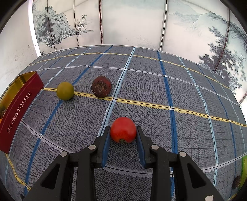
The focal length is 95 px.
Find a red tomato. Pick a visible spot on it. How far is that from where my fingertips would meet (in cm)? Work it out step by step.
Where the fingertips would meet: pixel (123, 131), depth ≈ 12.9 cm
Red tomato: pixel (123, 129), depth ≈ 10.0 cm
Forward = object depth - fingertip depth = 10.0 - 12.9 = -2.9 cm
Right of the fingertips ≈ 0.0 cm
Down from the fingertips ≈ -1.0 cm
Straight-line distance = √(forward² + right² + down²) = √((-2.9)² + 0.0² + (-1.0)²) = 3.1 cm
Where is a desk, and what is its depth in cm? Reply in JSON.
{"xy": [154, 86], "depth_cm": 19.0}
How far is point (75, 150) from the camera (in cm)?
10.7
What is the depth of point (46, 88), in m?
0.19
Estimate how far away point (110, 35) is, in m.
0.62
